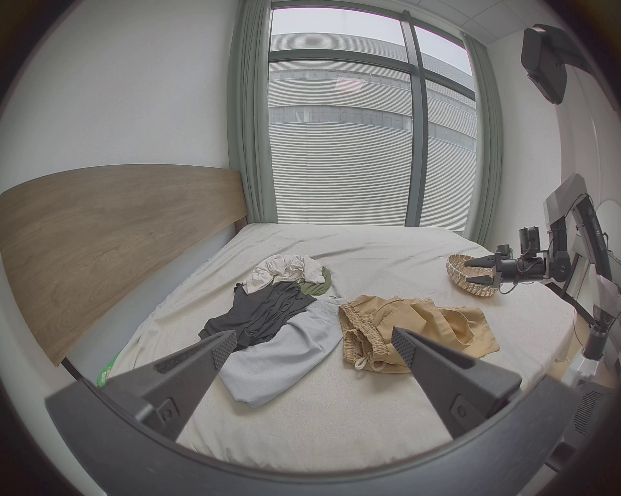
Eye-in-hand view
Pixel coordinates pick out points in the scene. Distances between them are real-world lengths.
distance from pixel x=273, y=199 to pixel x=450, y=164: 5.8ft
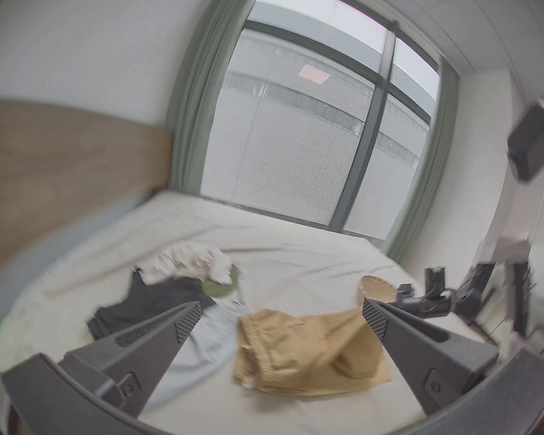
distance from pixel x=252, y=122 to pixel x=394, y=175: 5.0ft
